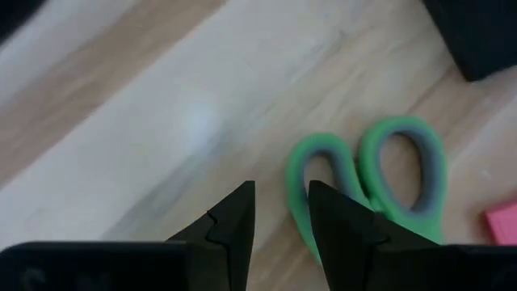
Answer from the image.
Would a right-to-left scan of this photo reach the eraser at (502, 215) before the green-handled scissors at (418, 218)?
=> Yes.
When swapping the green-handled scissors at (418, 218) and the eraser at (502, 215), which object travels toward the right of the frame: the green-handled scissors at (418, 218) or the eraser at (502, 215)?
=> The green-handled scissors.
